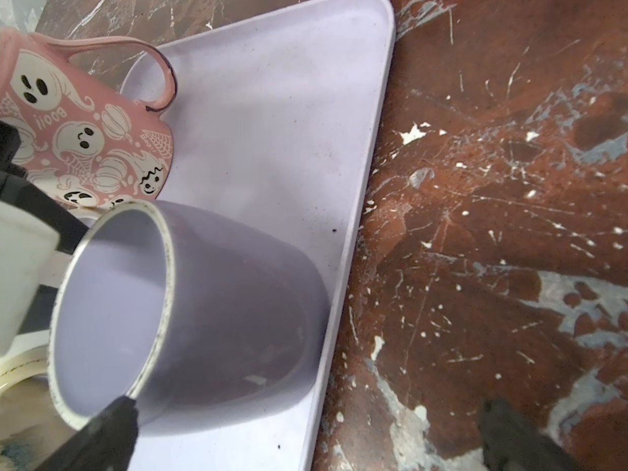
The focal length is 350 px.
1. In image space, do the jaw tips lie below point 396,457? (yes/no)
no
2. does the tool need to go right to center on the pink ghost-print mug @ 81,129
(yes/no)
no
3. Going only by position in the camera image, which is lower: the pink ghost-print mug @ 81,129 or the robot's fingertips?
the robot's fingertips
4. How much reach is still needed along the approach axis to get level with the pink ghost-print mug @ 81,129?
about 16.0cm
